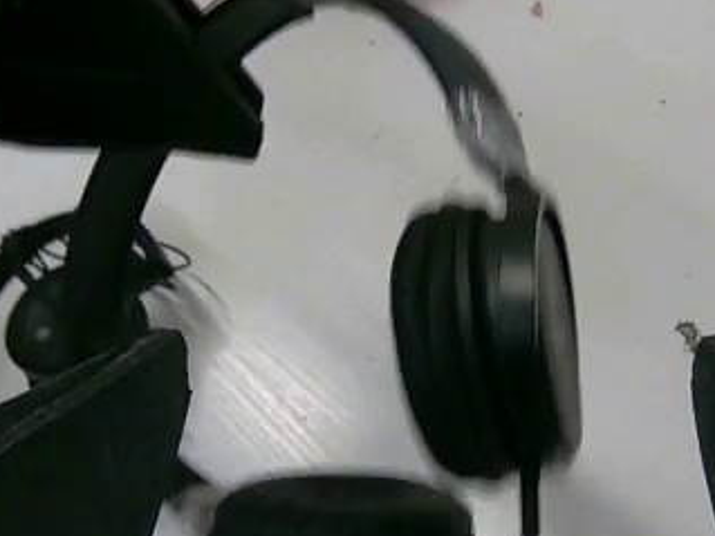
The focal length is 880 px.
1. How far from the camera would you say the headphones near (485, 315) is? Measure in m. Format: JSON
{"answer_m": 0.184}
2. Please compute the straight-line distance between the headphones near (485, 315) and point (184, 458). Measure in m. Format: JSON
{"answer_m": 0.345}
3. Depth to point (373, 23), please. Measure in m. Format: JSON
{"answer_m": 0.619}
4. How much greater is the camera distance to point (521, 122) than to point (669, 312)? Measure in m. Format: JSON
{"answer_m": 0.078}
